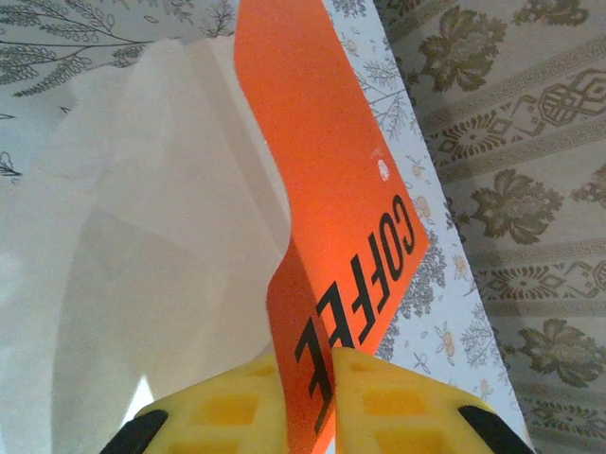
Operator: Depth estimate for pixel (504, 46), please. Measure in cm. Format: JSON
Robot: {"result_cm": 28.3}
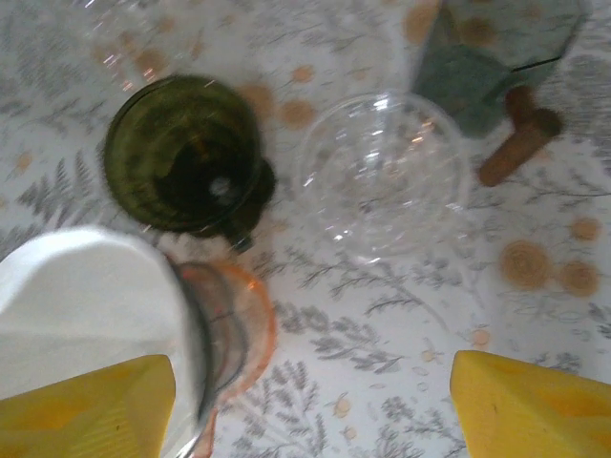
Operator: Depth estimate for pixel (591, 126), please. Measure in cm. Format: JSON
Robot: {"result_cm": 30.0}
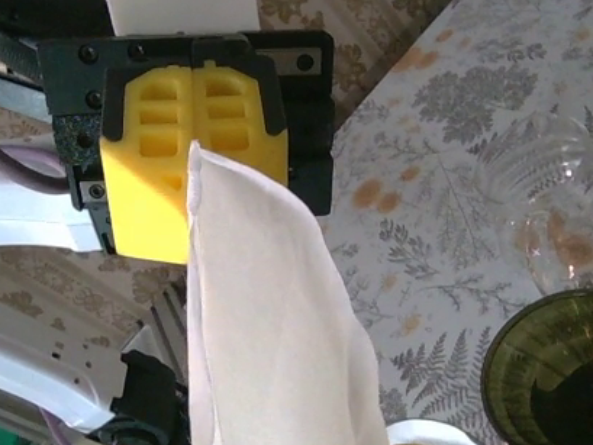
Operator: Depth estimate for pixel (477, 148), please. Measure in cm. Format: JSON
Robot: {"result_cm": 58.2}
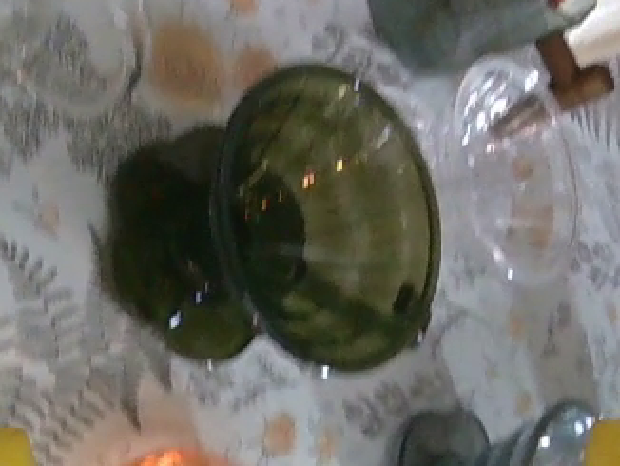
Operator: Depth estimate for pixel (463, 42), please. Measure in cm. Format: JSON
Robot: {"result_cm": 39.5}
